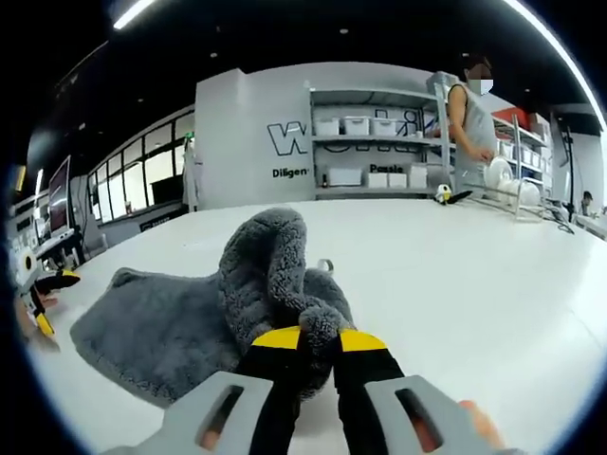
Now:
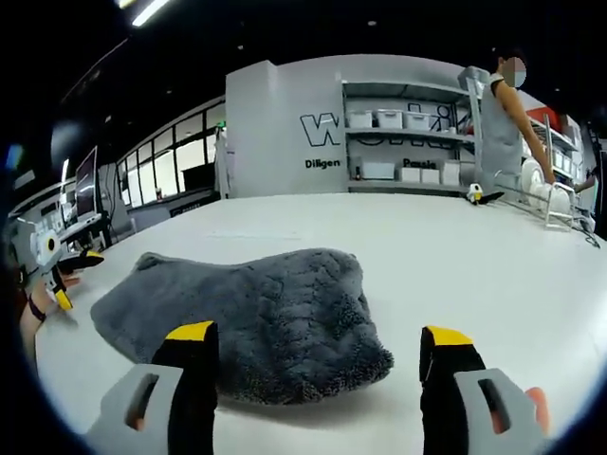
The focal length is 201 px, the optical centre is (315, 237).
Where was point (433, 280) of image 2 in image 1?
[407, 278]
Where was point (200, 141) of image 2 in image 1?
[169, 152]
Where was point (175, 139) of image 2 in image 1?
[145, 151]
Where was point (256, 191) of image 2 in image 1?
[224, 202]
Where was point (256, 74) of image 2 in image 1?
[226, 82]
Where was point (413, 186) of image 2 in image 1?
[380, 190]
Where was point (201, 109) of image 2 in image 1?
[170, 119]
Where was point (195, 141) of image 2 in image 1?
[164, 152]
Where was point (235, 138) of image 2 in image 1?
[203, 149]
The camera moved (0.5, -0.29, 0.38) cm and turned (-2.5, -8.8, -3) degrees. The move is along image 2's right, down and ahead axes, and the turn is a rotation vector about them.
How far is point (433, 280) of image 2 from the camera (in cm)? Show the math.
Same point in image 1: (407, 278)
Lens distortion: too large to triangulate
Estimated depth: about 23.4 cm
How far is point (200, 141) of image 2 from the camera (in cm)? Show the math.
Same point in image 1: (169, 152)
Lens distortion: too large to triangulate
Estimated depth: about 320.7 cm
